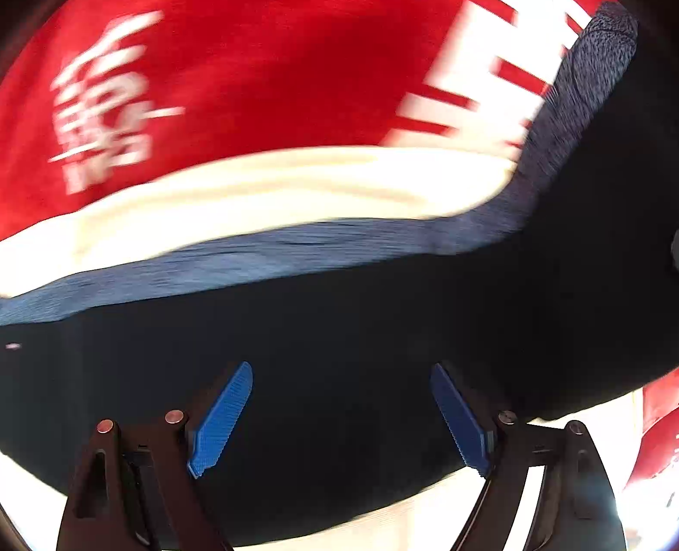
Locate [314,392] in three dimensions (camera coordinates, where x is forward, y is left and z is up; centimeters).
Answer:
(17.0, 1.7, -8.0)

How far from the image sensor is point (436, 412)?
0.548 ft

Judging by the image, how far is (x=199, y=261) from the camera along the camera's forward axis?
0.650 feet

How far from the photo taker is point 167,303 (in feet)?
0.610

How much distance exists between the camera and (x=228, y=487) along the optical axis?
13.2cm

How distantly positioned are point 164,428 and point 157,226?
18.5 centimetres

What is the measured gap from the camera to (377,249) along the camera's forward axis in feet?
0.730

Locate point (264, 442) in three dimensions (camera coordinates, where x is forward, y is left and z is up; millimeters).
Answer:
(151, 52, -113)

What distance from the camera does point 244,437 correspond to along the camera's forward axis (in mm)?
151

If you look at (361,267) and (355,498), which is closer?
(355,498)

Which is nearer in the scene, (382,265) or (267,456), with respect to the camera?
(267,456)

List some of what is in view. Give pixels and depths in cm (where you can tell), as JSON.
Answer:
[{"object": "cream cloth", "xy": [269, 190]}, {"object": "blue patterned band", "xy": [260, 250]}, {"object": "black pants", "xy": [338, 341], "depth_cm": 18.8}, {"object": "red blanket", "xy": [252, 73]}]

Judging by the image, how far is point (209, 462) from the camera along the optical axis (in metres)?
0.060

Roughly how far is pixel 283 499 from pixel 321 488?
0.095 ft

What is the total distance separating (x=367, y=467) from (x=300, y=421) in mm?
58

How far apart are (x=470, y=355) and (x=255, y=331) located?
0.161 m

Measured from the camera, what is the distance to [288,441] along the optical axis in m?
0.153
